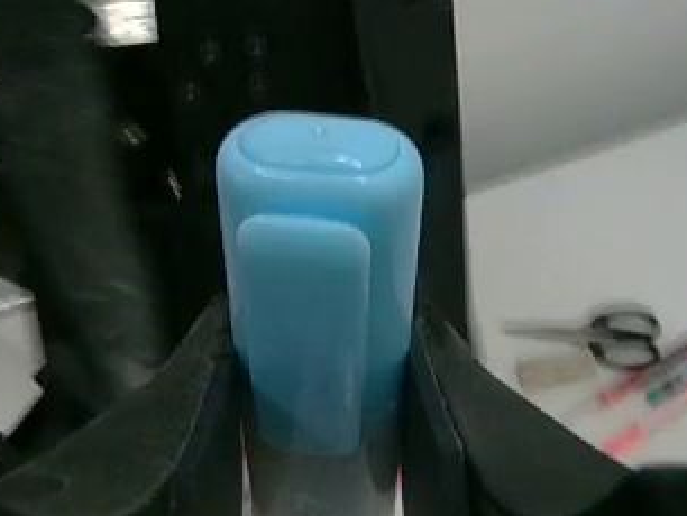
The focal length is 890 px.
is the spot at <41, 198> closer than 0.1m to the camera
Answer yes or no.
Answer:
No
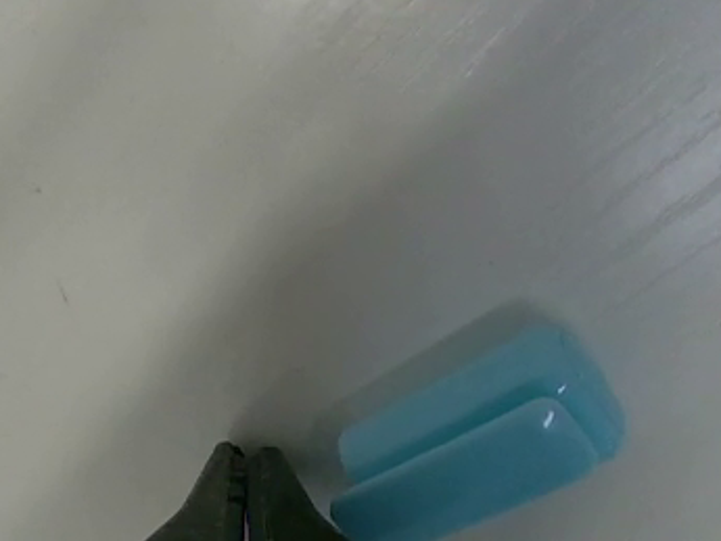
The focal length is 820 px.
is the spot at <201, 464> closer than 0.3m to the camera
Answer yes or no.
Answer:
Yes
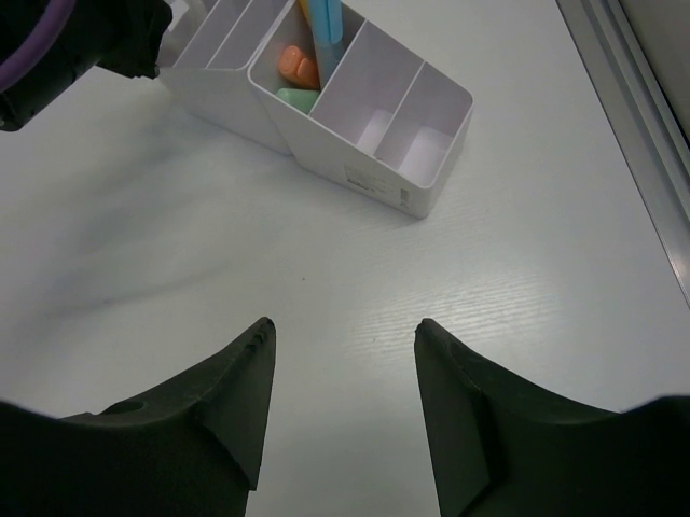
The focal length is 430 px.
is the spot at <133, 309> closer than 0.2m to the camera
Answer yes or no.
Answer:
No
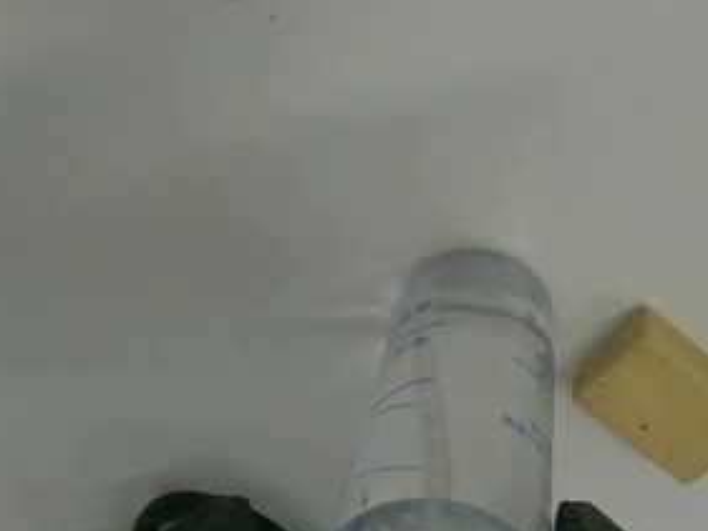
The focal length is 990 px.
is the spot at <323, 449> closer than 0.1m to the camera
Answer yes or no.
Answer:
No
